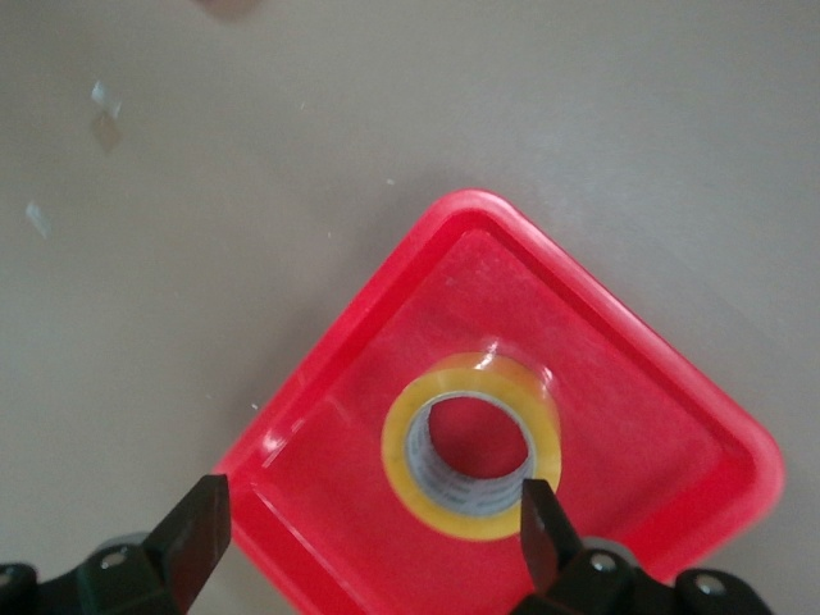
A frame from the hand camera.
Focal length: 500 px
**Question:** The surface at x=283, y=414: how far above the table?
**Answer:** 1.0 in

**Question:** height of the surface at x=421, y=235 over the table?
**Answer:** 1.3 in

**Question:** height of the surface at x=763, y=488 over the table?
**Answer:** 1.2 in

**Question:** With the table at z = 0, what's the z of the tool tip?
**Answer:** 7.6 in

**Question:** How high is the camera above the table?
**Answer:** 13.3 in

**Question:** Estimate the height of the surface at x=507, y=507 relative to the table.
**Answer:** 1.8 in

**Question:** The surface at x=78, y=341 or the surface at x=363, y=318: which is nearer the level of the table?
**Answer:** The surface at x=78, y=341

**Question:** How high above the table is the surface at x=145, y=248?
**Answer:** 0.0 in

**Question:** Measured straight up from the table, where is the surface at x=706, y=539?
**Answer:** 1.2 in

